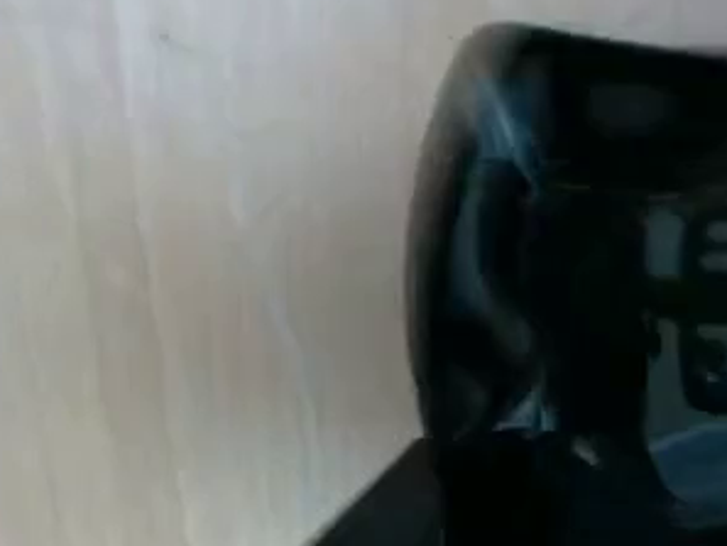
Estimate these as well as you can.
**is pixel (99, 473) closer than 0.3m to the camera
[A] No [B] Yes**
[B]

**Checking: how far is pixel (233, 503) from my camera right now?
[A] 0.13m [B] 0.07m**
[A]

**What's the camera depth reading for pixel (312, 344)?
[A] 0.02m [B] 0.12m [C] 0.07m [D] 0.04m**
[B]

**Tell me the distance between the camera and pixel (647, 348).
[A] 0.34m [B] 0.06m [C] 0.10m [D] 0.19m**
[C]

**What is the distance between the camera and pixel (45, 508)?
[A] 0.28m [B] 0.13m [C] 1.21m [D] 0.58m**
[B]

**Pixel (216, 72): more than 0.16m from the lens or not?
[A] Yes [B] No**
[B]

**distance from camera to pixel (412, 148)?
[A] 0.07m [B] 0.11m**
[B]

